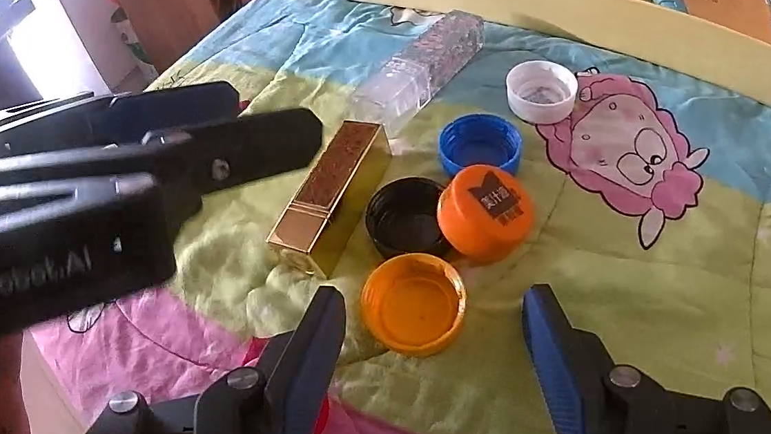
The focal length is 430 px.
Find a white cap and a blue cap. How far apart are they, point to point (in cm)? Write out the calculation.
White cap: pixel (542, 90), depth: about 17.8 cm
Blue cap: pixel (469, 140), depth: about 16.5 cm
Offset in the image plane: about 4.1 cm
Depth offset = 17.8 - 16.5 = 1.3 cm
Straight-line distance = sqrt(offset in the image plane^2 + depth offset^2) = sqrt(4.1^2 + 1.3^2) = 4.3 cm
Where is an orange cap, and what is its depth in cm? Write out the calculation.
Position in the image: (484, 212)
Edges: (452, 180), (517, 245)
Size in pixels = sqrt((517 - 452)^2 + (245 - 180)^2) = 92 px
Physical size: about 2.8 cm
Distance from the camera = focal length * physical size / size in pixels = 430 * 2.8 / 92 = 13.1 cm
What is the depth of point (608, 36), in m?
0.197
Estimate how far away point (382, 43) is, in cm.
22.0
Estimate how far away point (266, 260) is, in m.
0.146
